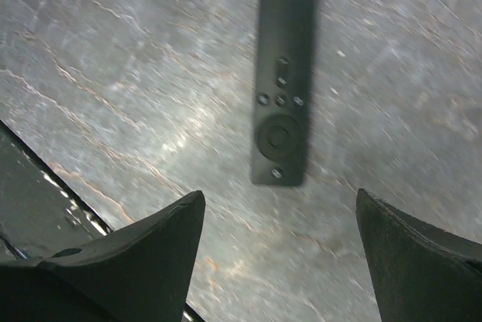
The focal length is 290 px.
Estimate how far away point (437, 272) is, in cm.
7.1
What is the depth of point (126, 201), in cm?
22.5
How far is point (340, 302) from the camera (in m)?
0.226
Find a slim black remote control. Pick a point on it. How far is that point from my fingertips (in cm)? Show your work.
Where the fingertips would meet: at (279, 196), depth ≈ 14.9 cm
Slim black remote control: at (286, 24), depth ≈ 19.4 cm
Ahead = object depth - fingertip depth = 19.4 - 14.9 = 4.5 cm
Right of the fingertips ≈ 0.4 cm
Down from the fingertips ≈ -11.0 cm
Straight-line distance = √(ahead² + right² + down²) = √(4.5² + 0.4² + (-11.0)²) = 11.9 cm
